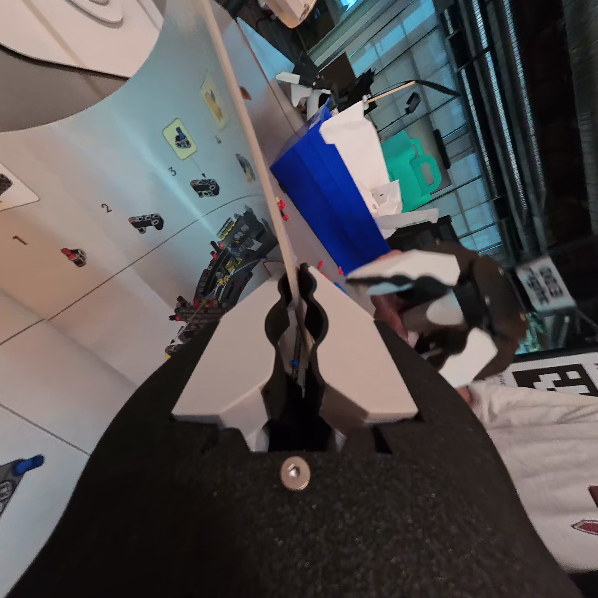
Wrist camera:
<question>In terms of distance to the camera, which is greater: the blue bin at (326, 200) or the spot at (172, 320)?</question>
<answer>That would be the blue bin at (326, 200).</answer>
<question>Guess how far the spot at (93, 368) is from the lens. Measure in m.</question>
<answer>It's about 0.101 meters away.</answer>
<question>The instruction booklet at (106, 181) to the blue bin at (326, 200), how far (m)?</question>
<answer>Straight line: 0.306 meters.</answer>
